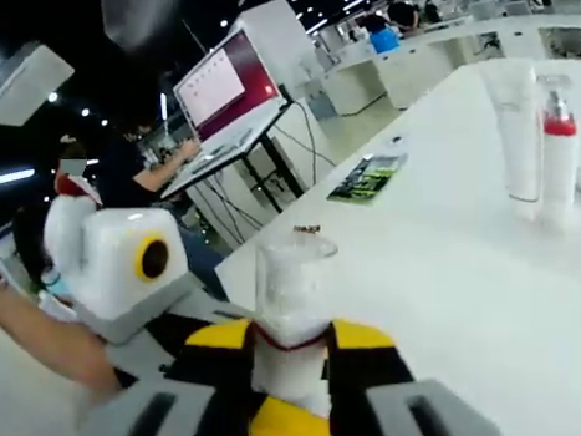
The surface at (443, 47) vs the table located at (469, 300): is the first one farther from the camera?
yes
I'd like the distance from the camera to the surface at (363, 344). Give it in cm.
8.9
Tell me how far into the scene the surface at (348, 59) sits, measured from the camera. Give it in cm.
320.9
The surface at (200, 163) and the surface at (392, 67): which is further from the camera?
surface at (392, 67)
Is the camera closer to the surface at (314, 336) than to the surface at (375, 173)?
yes
